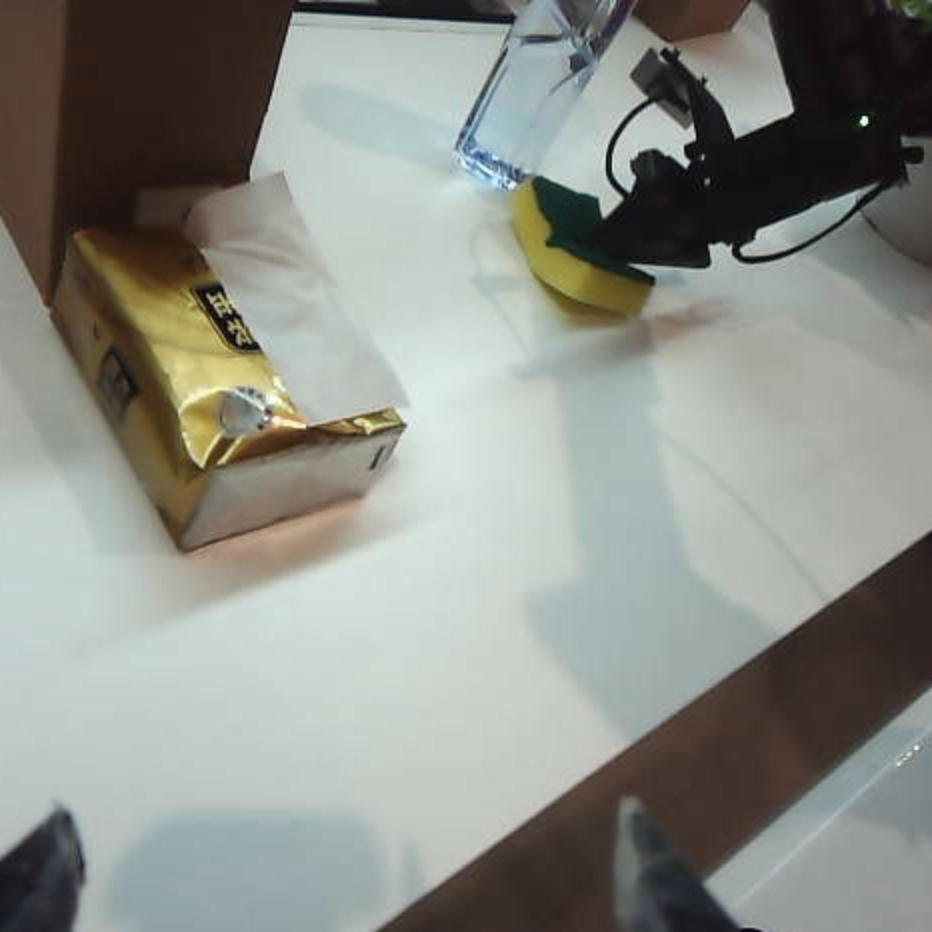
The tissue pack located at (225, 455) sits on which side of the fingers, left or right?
left
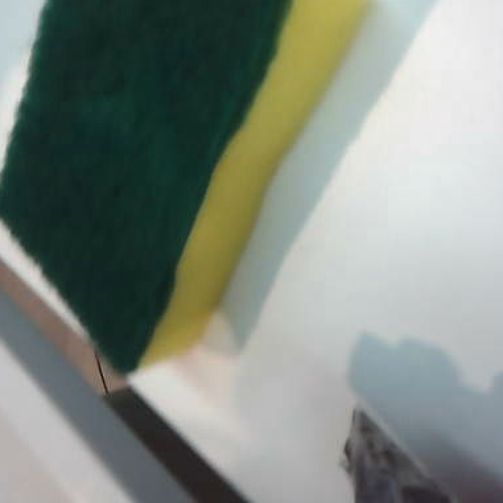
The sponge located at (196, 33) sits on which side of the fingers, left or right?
right
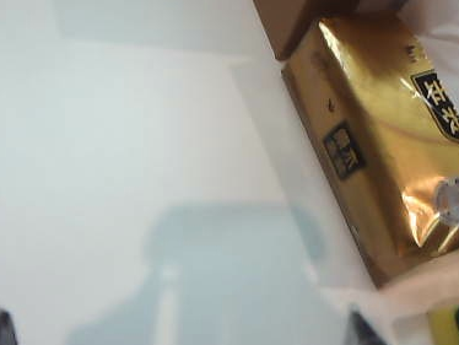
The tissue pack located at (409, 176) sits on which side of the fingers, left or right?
right
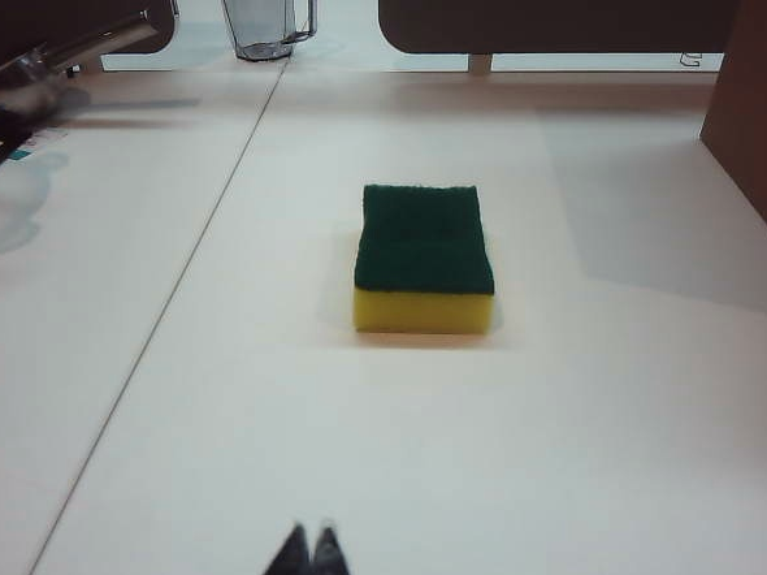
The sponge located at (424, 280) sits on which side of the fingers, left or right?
right
